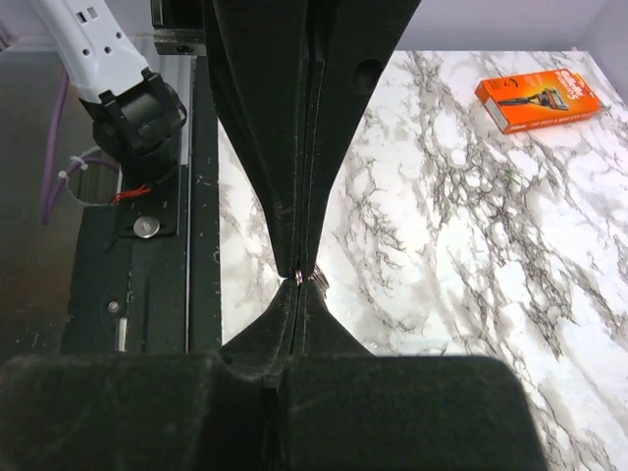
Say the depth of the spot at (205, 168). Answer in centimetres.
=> 52.8 centimetres
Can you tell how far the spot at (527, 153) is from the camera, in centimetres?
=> 59.4 centimetres
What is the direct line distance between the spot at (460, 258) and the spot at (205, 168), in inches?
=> 14.2 inches
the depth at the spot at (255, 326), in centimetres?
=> 9.8 centimetres
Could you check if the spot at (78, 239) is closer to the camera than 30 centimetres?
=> No
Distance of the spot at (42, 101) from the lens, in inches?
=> 21.7 inches
